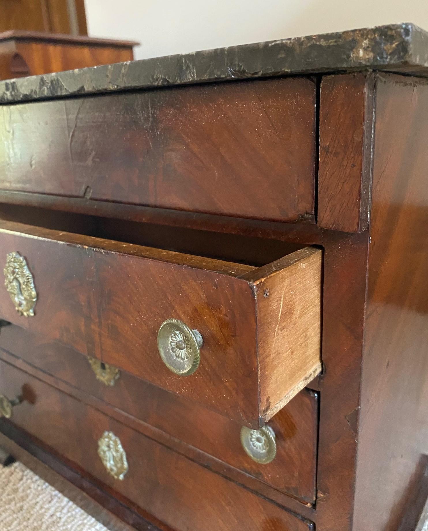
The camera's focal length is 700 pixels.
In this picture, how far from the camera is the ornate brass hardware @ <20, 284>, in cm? about 56.0 cm
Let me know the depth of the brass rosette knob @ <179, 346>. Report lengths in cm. about 45.2 cm
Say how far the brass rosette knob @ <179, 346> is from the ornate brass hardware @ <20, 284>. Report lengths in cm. about 17.5 cm
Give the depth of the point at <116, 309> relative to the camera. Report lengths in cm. about 48.7 cm
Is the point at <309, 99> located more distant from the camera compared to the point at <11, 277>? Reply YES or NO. NO
